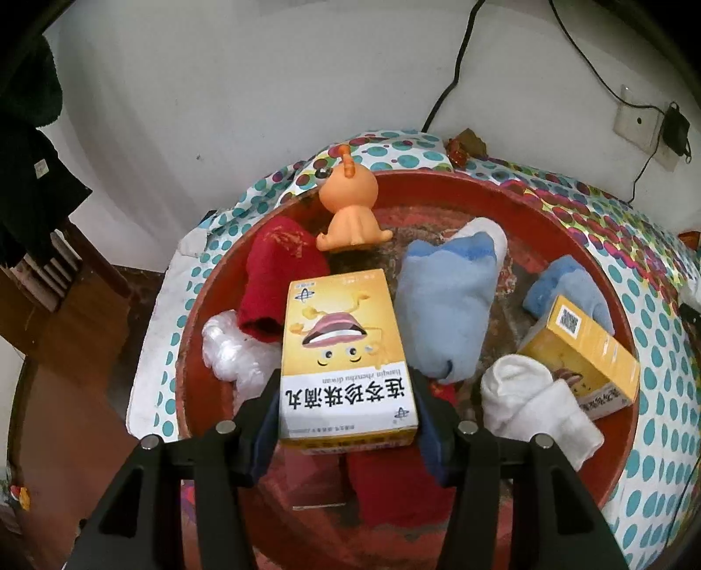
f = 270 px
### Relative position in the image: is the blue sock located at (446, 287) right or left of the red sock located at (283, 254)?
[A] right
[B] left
A

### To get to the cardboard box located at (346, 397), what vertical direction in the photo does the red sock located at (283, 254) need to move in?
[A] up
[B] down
B

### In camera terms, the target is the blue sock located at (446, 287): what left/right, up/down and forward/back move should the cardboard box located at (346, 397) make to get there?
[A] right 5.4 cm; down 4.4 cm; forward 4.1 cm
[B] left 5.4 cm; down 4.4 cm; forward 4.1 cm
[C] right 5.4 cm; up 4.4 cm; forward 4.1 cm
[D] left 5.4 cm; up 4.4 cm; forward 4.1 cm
C

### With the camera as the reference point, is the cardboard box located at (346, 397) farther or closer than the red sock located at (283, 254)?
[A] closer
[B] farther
A

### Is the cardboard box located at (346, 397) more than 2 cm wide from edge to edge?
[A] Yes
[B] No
A

